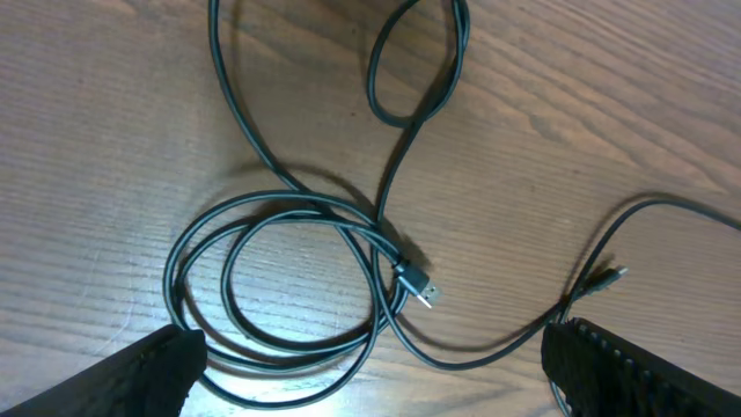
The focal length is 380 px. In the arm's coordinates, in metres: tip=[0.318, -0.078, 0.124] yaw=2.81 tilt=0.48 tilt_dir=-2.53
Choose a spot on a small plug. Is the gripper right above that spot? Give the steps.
Small plug: pixel (415, 279)
Spot straight below the gripper: (305, 248)
Offset right in the picture ≈ 0.065 m
Offset up in the picture ≈ -0.019 m
Picture right, in the arm's axes = (cos(yaw), sin(yaw)) = (cos(2.81), sin(2.81)) = (-0.946, 0.326)
Picture up, in the arm's axes = (-sin(yaw), cos(yaw)) = (-0.326, -0.946)
Move = offset right * picture right + offset up * picture up = 0.065 * (-0.946, 0.326) + (-0.019) * (-0.326, -0.946) = (-0.055, 0.039) m
Goal = tip + move = (0.318, -0.078) + (-0.055, 0.039) = (0.263, -0.039) m
Length of the move = sqrt((-0.055)^2 + 0.039^2) = 0.067 m
Lined up (within 0.02 m)? 0.067 >= 0.02, so no
